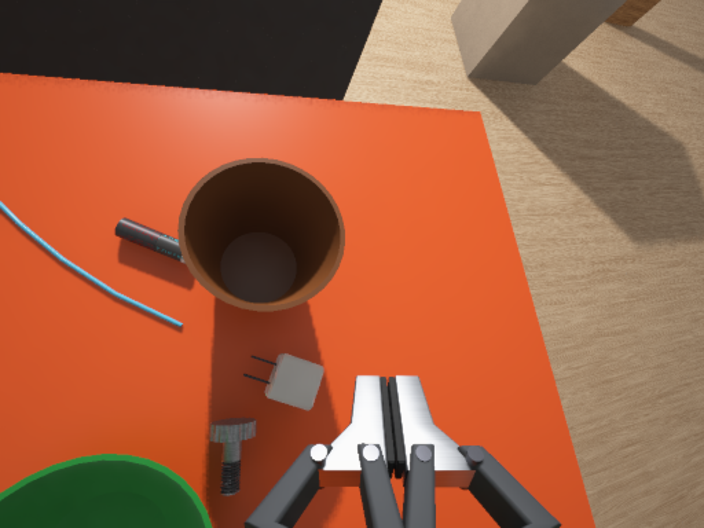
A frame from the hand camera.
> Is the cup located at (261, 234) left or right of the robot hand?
In this image, the cup located at (261, 234) sits on the gripper's left.
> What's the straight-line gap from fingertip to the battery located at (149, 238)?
The Euclidean distance from the gripper fingertips to the battery located at (149, 238) is 0.20 meters.
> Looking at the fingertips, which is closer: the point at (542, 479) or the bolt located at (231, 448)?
Among the point at (542, 479) and the bolt located at (231, 448), the end effector's fingertips are closer to the bolt located at (231, 448).
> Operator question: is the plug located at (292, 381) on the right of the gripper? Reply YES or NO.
NO
